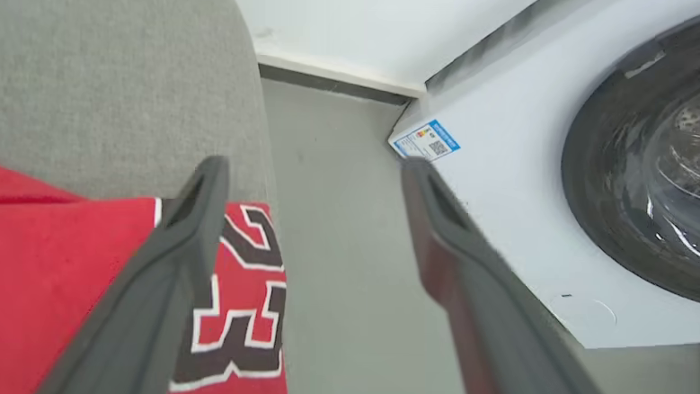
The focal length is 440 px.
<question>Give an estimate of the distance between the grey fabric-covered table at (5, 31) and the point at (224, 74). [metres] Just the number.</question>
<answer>0.127</answer>
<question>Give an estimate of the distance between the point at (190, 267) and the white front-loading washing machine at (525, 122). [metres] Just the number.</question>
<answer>0.652</answer>
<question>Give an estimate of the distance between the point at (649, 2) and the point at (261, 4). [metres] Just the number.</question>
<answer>0.464</answer>
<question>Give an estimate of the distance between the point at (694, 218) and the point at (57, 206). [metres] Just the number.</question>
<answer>0.767</answer>
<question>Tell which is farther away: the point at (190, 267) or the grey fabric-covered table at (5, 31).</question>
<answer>grey fabric-covered table at (5, 31)</answer>
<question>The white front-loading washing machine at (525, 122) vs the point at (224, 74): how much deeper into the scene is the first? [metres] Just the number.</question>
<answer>0.367</answer>
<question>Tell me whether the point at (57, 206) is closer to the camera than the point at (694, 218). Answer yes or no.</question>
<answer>Yes</answer>
